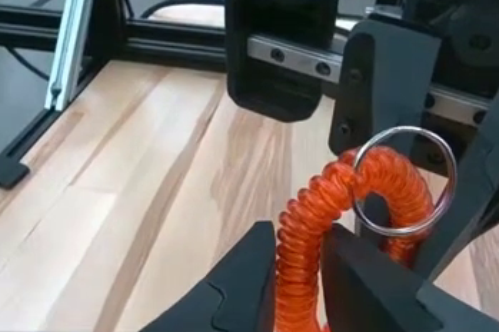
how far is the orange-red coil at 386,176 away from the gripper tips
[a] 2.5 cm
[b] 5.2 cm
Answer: a
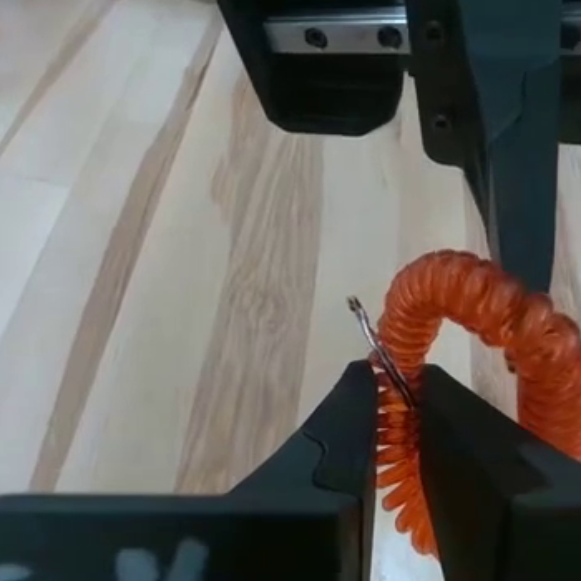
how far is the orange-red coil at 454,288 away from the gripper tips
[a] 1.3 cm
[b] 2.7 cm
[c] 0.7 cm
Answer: b
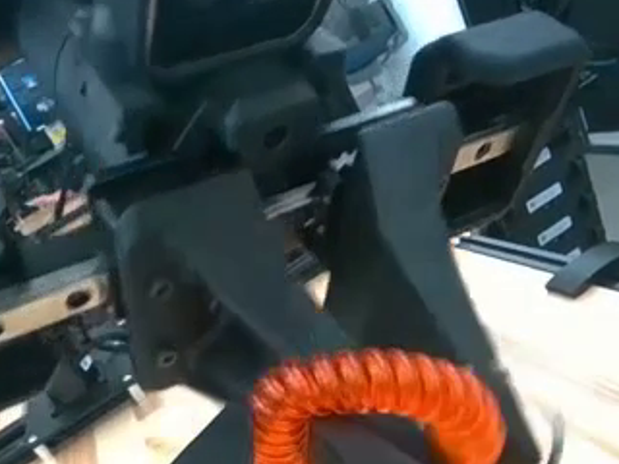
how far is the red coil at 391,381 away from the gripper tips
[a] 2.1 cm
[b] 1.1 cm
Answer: a
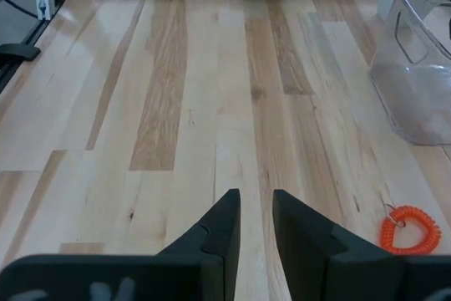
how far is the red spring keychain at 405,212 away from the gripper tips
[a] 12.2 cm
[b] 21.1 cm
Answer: b
